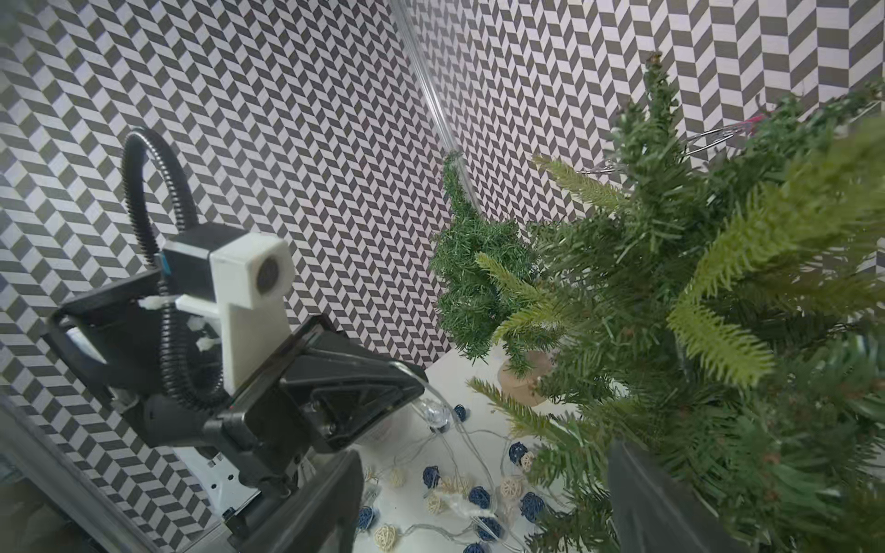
lateral and vertical end effector move to the foliage near (x=720, y=360):
right 4.2 inches, then up 0.2 inches
measured depth of the foliage near (x=720, y=360):
4.9 inches
